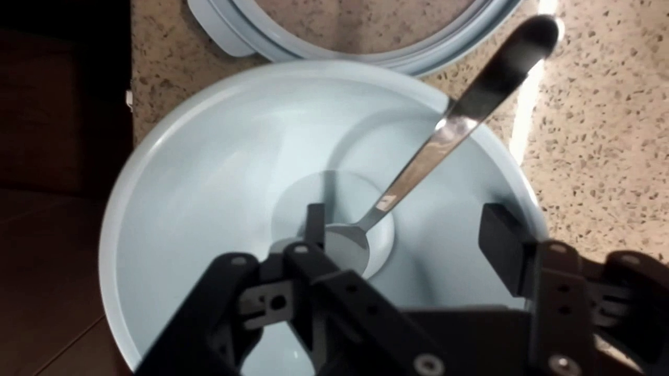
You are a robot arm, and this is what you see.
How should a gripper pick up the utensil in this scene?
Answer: Grasp it by its dark handle, which sticks out past the rim, and lift it gently.
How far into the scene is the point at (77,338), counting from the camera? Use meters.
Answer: 0.490m.
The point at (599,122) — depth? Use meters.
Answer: 0.216m.
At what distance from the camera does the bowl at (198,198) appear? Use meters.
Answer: 0.190m.
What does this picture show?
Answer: A robot gripper is over a pale blue bowl with a dark-handled metal utensil in it, on a speckled countertop beside a clear lid with a pale blue rim.
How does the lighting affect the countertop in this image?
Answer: It leaves a bright streak of glare.
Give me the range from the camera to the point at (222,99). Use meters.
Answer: 0.144m.
